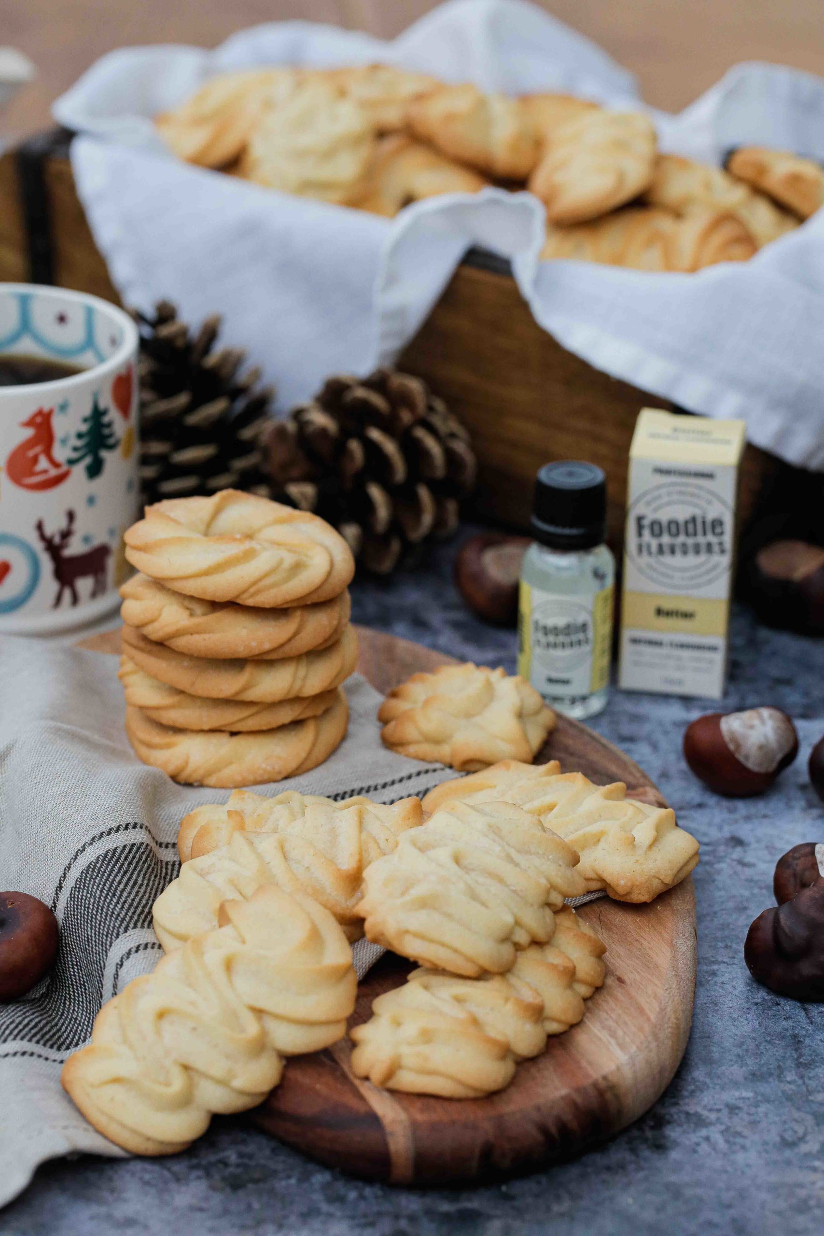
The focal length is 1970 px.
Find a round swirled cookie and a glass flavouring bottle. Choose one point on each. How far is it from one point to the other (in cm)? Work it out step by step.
Round swirled cookie: pixel (246, 671), depth ≈ 49.3 cm
Glass flavouring bottle: pixel (567, 590), depth ≈ 54.8 cm
Difference across the image ≈ 8.7 cm
Depth difference = 54.8 − 49.3 = 5.5 cm
Distance = √(difference across the image² + depth difference²) = √(8.7² + 5.5²) = 10.3 cm
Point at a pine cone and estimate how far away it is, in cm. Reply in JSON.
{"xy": [374, 464], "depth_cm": 61.0}
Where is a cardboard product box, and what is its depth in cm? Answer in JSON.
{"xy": [678, 554], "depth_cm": 55.9}
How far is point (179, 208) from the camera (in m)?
0.662
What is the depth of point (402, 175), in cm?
66.3
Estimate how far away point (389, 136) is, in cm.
67.7
